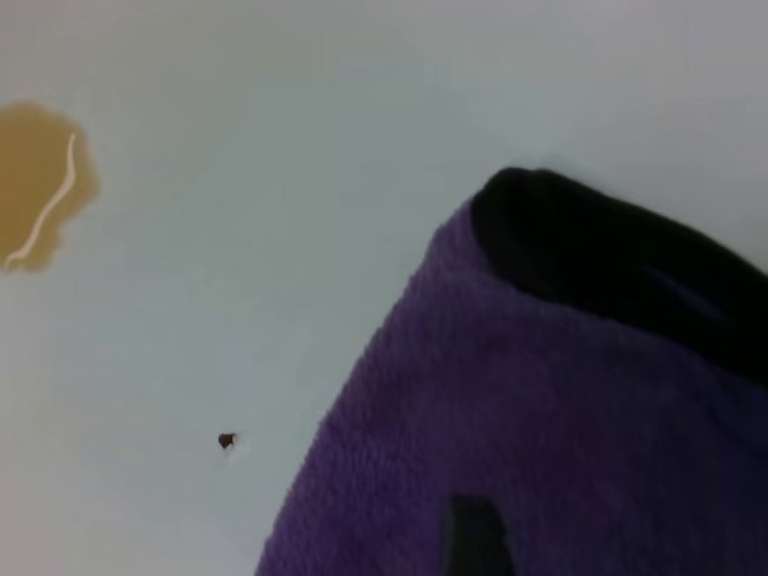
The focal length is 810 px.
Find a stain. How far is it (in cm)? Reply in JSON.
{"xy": [20, 175], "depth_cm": 22.1}
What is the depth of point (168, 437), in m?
0.206
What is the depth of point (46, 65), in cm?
22.3
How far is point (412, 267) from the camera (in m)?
0.197
